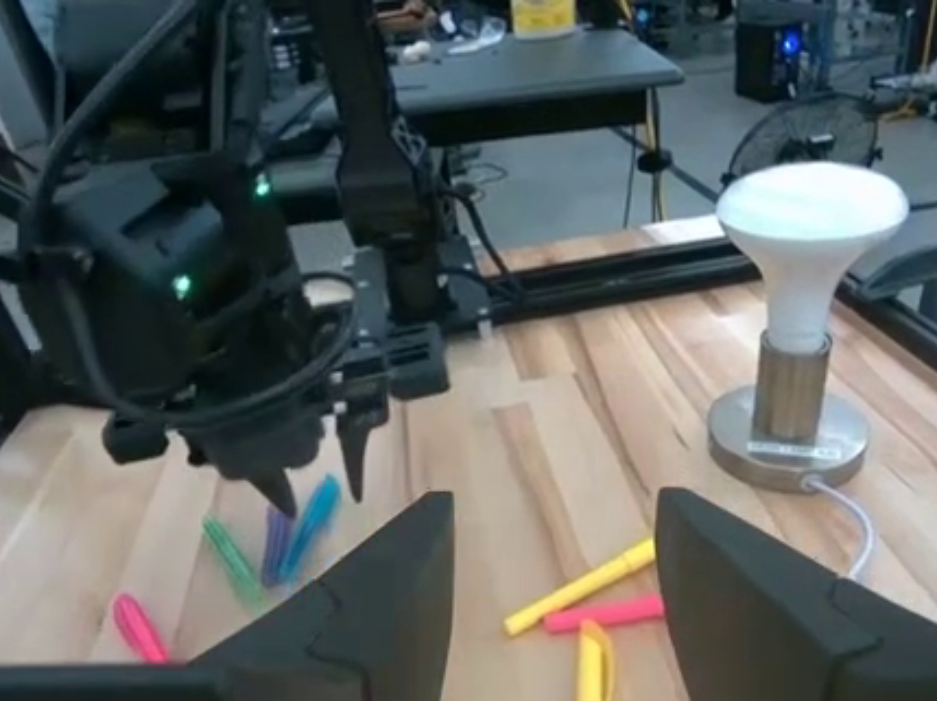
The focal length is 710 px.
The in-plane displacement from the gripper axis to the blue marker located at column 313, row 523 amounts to 126 mm to the left and 177 mm down.
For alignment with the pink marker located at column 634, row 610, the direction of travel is right.
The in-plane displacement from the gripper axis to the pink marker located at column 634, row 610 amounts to 60 mm to the right and 171 mm down.
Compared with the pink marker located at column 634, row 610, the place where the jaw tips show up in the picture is higher.
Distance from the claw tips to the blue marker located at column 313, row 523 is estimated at 368 mm.
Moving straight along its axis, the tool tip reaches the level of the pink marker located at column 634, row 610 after 202 mm.
